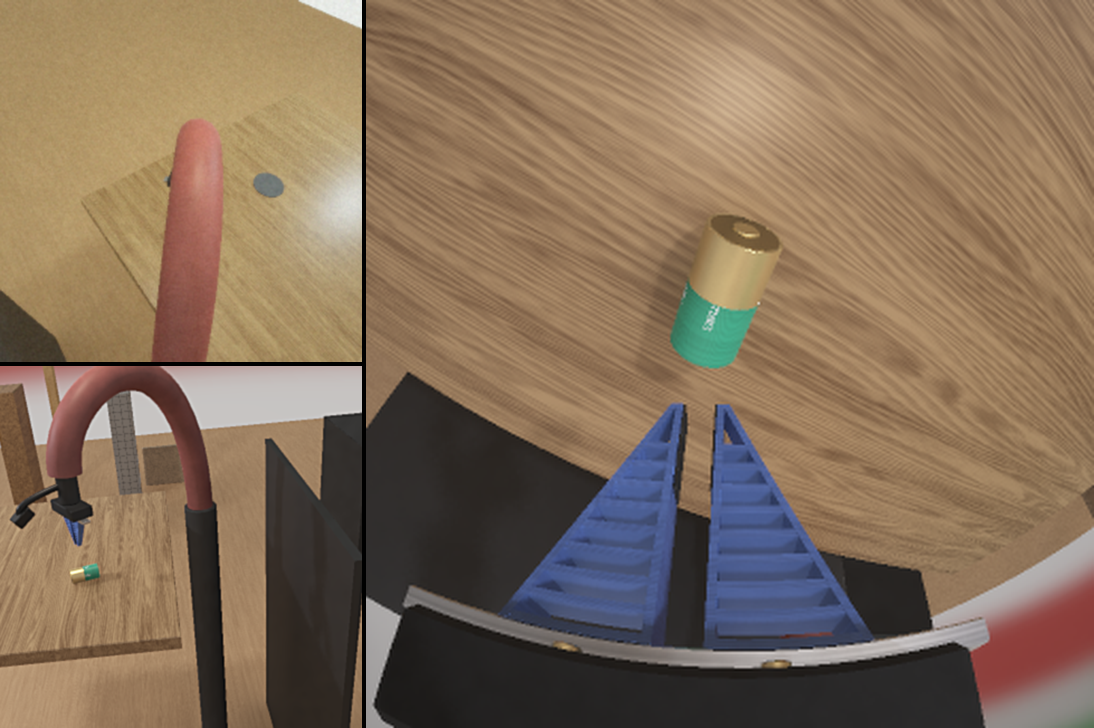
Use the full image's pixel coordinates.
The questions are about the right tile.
<question>Camera distance of the battery at pixel column 724, row 288 (inches)?</question>
<answer>Approx. 6.5 inches.</answer>
<question>What is the depth value of pixel column 629, row 150 (inches)?</question>
<answer>Approx. 6.3 inches.</answer>
<question>What's the depth to pixel column 750, row 146 (inches)?</question>
<answer>Approx. 6.2 inches.</answer>
